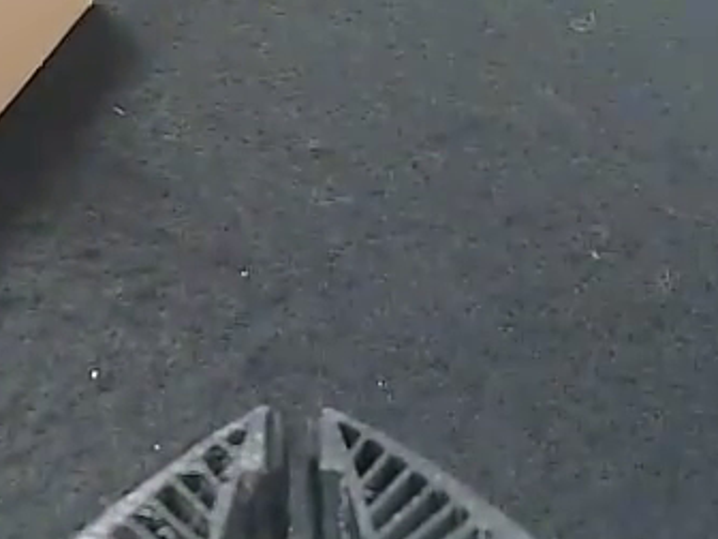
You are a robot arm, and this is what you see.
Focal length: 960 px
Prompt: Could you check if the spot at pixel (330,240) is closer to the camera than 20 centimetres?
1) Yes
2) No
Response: 2

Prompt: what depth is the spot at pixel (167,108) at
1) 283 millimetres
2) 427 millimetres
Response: 1

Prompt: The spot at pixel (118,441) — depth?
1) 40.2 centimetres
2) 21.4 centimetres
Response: 2

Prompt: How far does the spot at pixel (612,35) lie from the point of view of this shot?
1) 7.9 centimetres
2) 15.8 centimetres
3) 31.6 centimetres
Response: 3

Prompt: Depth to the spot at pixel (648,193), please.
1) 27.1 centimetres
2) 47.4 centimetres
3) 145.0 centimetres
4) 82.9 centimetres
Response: 1

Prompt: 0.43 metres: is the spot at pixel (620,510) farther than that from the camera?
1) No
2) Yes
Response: 1

